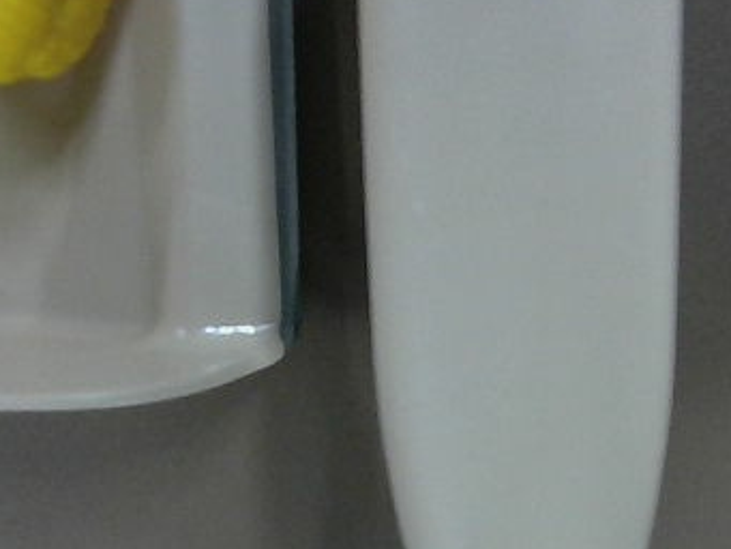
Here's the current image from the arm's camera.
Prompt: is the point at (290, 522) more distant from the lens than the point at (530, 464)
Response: Yes

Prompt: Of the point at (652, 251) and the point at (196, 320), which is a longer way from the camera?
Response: The point at (196, 320)

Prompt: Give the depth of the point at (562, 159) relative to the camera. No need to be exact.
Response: Approximately 5 in

